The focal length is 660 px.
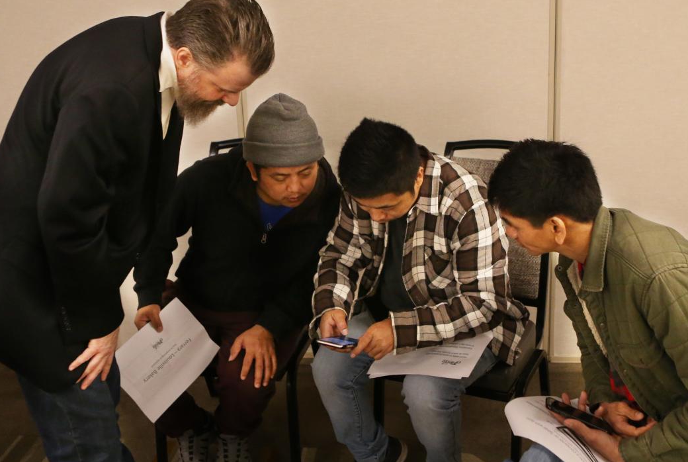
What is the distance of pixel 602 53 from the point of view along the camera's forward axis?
7.53 feet

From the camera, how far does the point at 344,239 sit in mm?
1923

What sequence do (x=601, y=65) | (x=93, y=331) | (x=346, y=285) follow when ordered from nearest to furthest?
(x=93, y=331) < (x=346, y=285) < (x=601, y=65)

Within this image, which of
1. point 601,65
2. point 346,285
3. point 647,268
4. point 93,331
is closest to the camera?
point 647,268

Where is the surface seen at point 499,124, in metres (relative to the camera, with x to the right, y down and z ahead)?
(0.57, -0.39, 2.42)

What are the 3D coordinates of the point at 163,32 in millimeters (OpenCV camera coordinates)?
(-368, -405, 1349)

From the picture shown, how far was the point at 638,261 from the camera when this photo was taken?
124 centimetres

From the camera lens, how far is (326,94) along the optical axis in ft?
8.15

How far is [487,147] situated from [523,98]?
0.33 m

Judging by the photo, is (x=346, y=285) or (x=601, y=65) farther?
(x=601, y=65)

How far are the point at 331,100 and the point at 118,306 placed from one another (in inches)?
50.5

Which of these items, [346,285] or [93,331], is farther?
[346,285]

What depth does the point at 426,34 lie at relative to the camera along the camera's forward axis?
237 centimetres

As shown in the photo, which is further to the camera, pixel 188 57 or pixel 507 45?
pixel 507 45

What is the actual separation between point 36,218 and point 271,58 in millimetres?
585

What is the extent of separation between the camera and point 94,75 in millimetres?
1248

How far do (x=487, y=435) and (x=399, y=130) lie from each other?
1.18m

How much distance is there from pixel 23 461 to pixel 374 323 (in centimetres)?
131

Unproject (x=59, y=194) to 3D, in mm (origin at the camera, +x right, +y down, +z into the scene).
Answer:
(-519, -67, 1212)

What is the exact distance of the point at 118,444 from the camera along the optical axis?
5.31 feet

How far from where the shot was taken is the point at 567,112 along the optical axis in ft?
7.77

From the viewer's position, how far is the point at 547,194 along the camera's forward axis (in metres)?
1.30

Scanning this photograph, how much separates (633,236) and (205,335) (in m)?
1.24
